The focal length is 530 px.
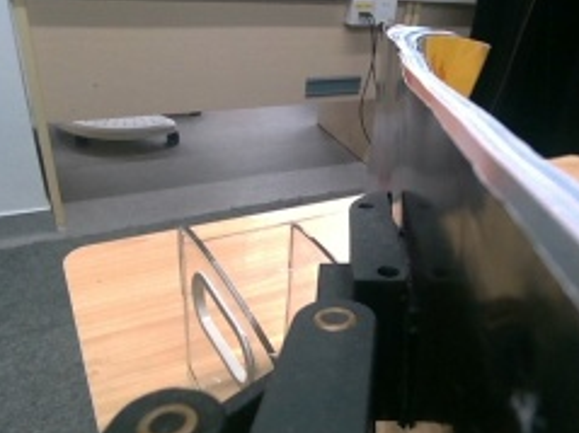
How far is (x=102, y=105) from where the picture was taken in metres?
1.53

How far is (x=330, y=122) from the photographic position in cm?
233.1

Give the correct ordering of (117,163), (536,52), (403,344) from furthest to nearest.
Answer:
1. (117,163)
2. (536,52)
3. (403,344)

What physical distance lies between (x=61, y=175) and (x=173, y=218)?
0.47m

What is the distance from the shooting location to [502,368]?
0.06m

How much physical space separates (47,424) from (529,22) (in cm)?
164.1

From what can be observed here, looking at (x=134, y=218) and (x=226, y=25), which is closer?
(x=226, y=25)

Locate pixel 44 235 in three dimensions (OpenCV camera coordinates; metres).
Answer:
(-0.708, 0.055, 1.617)

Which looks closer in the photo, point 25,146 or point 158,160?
point 25,146

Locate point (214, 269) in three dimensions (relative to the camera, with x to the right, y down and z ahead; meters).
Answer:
(-0.039, 0.028, 0.285)

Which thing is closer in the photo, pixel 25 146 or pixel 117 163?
pixel 25 146

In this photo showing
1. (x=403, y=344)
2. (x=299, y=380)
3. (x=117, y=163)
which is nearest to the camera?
(x=299, y=380)

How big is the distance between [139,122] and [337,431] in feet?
6.83

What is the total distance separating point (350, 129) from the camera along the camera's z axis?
2162mm

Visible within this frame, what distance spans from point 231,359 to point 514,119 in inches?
66.99

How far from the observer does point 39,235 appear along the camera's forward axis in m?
1.62

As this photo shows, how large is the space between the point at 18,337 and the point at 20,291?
0.17 metres

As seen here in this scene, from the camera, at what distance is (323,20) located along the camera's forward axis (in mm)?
1625

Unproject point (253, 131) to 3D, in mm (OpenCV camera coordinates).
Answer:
(-152, -372, 2320)

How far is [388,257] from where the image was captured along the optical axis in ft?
0.30

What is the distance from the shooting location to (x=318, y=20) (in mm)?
1621

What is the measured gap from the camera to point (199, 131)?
2.27m

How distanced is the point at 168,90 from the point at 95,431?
0.93m
